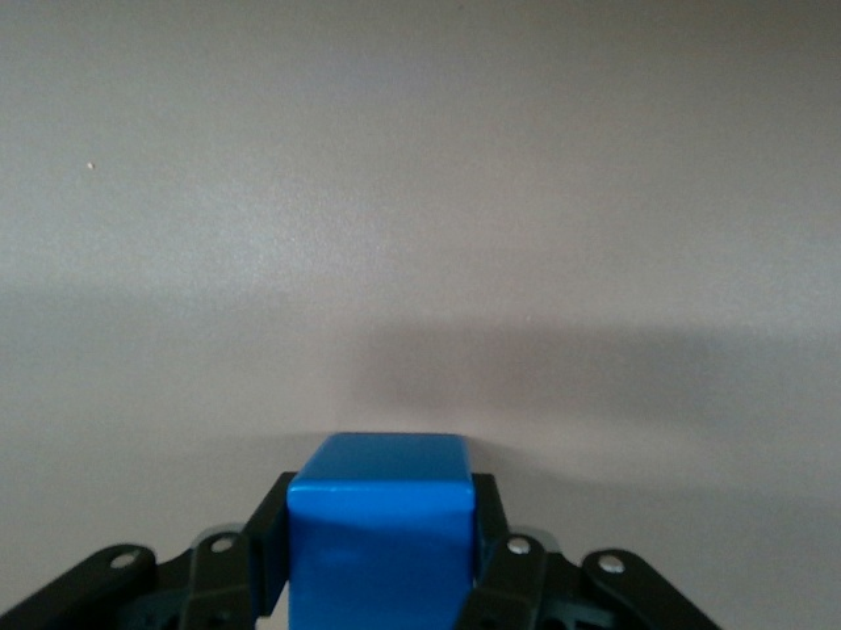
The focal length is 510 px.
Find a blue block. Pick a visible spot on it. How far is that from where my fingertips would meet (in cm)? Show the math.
Where the fingertips would meet: at (390, 501), depth: about 16.4 cm
Blue block: at (381, 504), depth: about 12.9 cm
Forward = object depth - fingertip depth = 12.9 - 16.4 = -3.5 cm
Right of the fingertips: about 0.0 cm
Down from the fingertips: about -1.2 cm
Total distance = sqrt(forward^2 + right^2 + down^2) = sqrt((-3.5)^2 + 0.0^2 + (-1.2)^2) = 3.7 cm
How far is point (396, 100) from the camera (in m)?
0.173
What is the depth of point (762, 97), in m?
0.165
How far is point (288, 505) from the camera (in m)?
0.130
